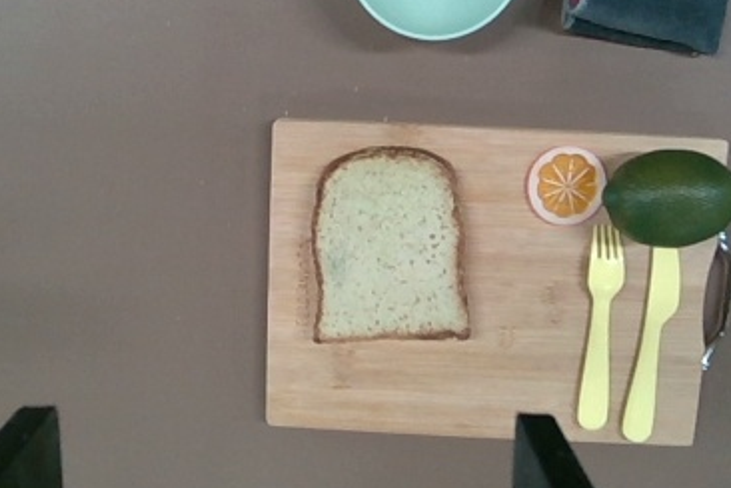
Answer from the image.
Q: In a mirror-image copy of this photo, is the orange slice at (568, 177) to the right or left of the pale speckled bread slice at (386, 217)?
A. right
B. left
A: B.
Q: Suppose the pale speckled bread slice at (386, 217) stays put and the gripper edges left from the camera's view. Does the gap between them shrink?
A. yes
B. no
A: B.
